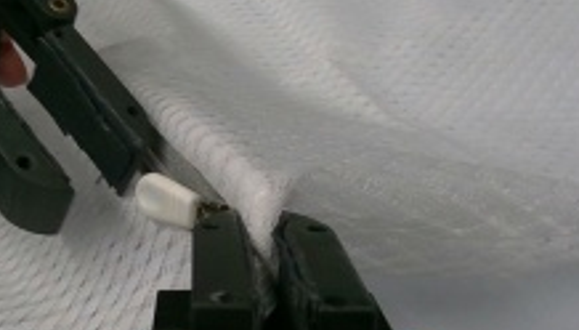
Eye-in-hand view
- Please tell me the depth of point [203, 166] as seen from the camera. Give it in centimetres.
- 12 centimetres
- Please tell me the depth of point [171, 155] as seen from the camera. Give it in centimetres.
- 14 centimetres
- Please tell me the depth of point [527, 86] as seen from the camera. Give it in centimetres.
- 24 centimetres
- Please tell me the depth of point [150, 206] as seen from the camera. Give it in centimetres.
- 12 centimetres
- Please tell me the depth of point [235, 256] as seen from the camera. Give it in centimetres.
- 9 centimetres
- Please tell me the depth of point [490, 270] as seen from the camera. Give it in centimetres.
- 17 centimetres
